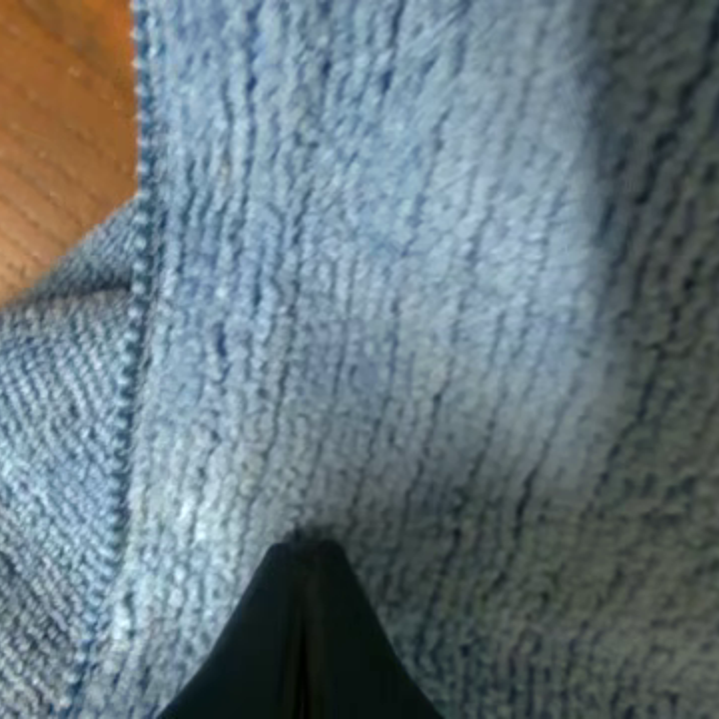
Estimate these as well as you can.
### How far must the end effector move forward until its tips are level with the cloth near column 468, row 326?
1.3 centimetres

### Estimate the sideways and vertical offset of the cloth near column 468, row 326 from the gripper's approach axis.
2.4 centimetres to the right and 3.7 centimetres up

